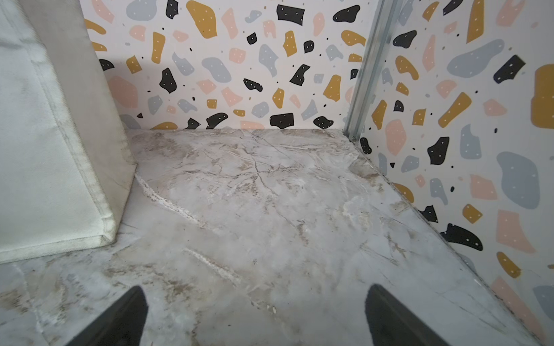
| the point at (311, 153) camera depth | 16.6 inches |
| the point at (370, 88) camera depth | 19.6 inches |
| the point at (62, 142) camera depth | 6.8 inches |
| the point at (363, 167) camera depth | 15.8 inches |
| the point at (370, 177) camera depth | 14.8 inches |
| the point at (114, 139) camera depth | 10.1 inches |
